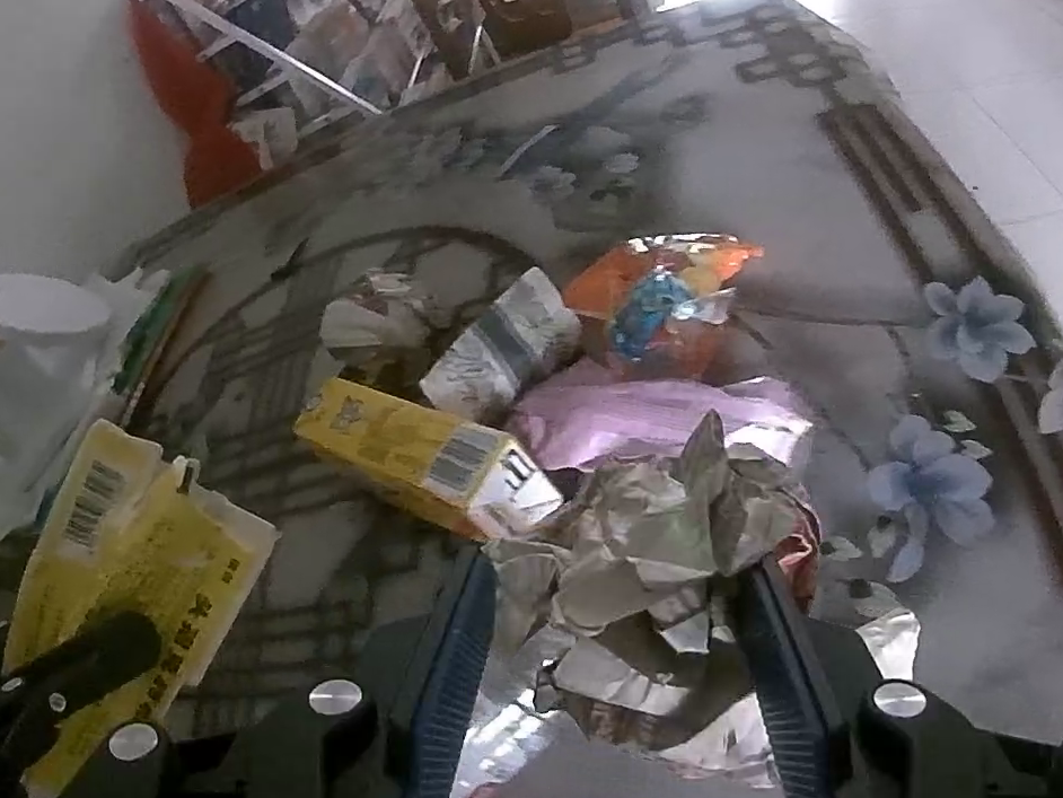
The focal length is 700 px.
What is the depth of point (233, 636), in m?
0.334
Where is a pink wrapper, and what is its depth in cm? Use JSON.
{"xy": [647, 417], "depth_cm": 27.4}
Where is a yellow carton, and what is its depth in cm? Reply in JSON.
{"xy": [421, 456], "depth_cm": 28.4}
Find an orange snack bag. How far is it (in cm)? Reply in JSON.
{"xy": [669, 298], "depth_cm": 28.6}
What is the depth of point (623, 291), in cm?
31.7
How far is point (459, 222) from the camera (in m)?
0.497
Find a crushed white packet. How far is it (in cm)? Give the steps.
Position in the image: (500, 349)
Edges: (471, 322), (533, 385)
Apparent size = √((533 − 471)² + (385 − 322)²) = 88 px
Actual size ≈ 4.2 cm
Depth = focal length × actual size ÷ apparent size = 700 × 4.2 ÷ 88 = 33.4 cm
